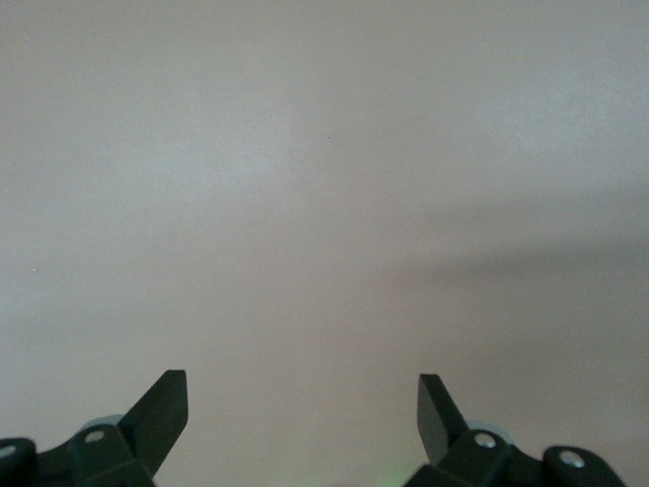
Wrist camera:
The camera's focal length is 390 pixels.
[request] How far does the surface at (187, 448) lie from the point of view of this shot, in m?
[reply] 0.684 m
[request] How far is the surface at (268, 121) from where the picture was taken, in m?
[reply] 0.580 m
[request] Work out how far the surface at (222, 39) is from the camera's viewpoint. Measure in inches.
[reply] 22.2 in
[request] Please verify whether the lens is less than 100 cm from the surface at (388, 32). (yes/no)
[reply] yes
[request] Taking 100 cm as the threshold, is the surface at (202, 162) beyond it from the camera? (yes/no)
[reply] no
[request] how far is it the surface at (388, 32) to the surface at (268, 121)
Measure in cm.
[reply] 21.1 cm
